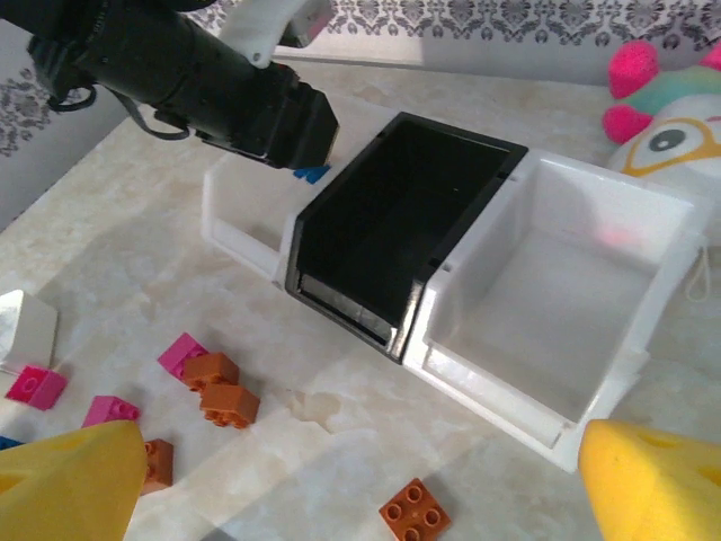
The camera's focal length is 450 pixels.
1. For someone standing across from the camera and looking straight back at it, is the orange brick near <208, 369> to the right or left of the magenta brick near <38, 386>?
left
2. Scanning the image from right to left, is the orange brick near <208, 369> passed before the magenta brick near <38, 386>?
yes
3. If you need the shorter item, which of the black container near <374, 237> or the magenta brick near <38, 386> should you not choose?
the black container
4. If a robot planned a grasp for the orange-brown lego near <229, 405> assuming it was the size of the black container near <374, 237>, would it underestimate or overestimate the object's width?
overestimate
5. To spot the orange-brown lego near <229, 405> near the beginning of an edge-to-edge sweep of the photo, should the sweep begin at the right or left edge?
left
